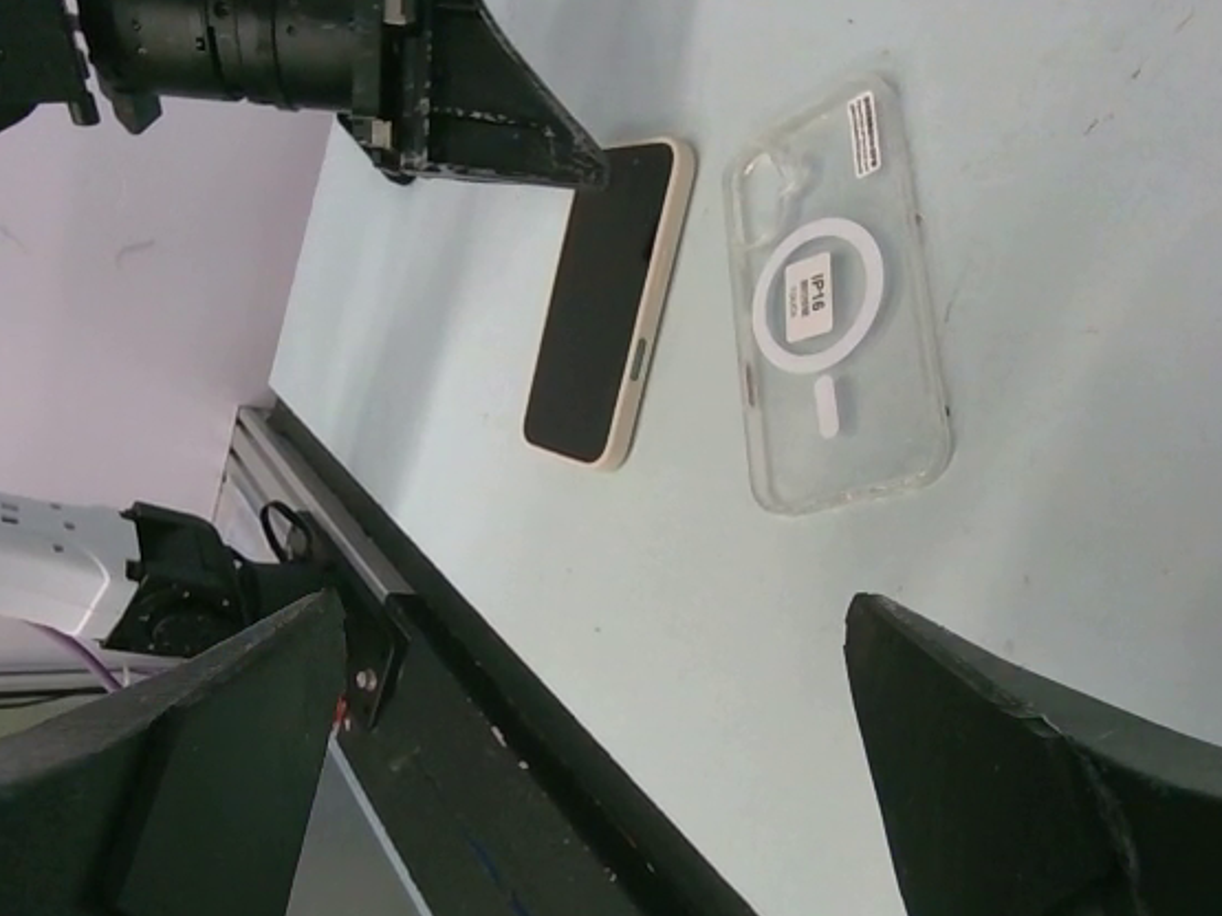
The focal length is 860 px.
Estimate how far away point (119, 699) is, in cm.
9.8
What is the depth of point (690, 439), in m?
0.36
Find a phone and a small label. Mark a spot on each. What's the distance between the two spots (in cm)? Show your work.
Phone: pixel (624, 227), depth ≈ 39.1 cm
Small label: pixel (809, 274), depth ≈ 31.3 cm
Difference in the image plane ≈ 7.8 cm
Depth difference = 39.1 − 31.3 = 7.8 cm
Total distance = √(difference in the image plane² + depth difference²) = √(7.8² + 7.8²) = 11.0 cm
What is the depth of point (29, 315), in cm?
68.8
